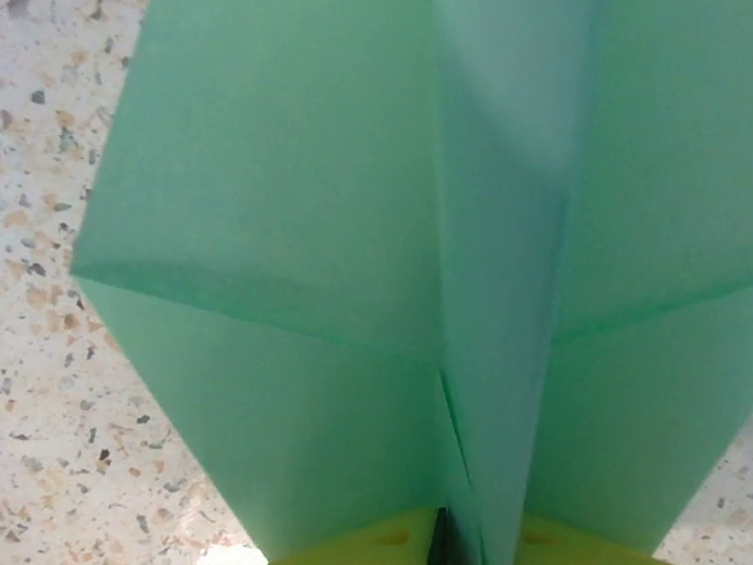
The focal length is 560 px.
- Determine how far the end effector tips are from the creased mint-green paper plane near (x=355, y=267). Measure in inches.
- 1.9 inches
